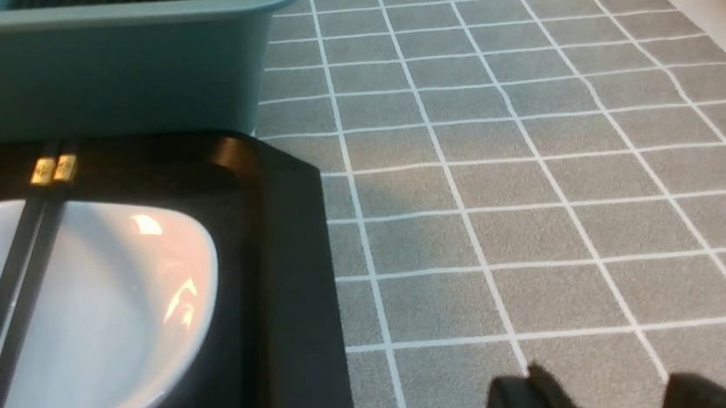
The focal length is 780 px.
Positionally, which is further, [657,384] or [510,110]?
[510,110]

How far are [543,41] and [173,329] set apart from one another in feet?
1.08

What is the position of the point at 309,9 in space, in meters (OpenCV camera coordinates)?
(-0.038, -0.138, 0.559)

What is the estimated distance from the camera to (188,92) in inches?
15.51

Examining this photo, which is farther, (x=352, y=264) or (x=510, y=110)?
(x=510, y=110)

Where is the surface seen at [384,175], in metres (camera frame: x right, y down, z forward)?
(0.011, -0.015, 0.401)

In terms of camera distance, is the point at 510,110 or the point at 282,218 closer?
the point at 282,218

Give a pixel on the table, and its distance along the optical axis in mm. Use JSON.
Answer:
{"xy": [561, 162], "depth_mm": 407}

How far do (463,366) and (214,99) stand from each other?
19.0cm

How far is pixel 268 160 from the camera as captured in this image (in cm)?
35.7

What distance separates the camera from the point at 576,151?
0.41 metres

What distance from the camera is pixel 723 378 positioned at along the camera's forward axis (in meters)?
0.30

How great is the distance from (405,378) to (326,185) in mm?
127

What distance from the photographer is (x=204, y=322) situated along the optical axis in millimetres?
271

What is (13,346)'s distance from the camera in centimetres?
26.1

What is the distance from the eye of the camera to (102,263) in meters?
0.31

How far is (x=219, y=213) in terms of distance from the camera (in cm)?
36.5

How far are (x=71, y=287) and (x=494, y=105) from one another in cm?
25.6
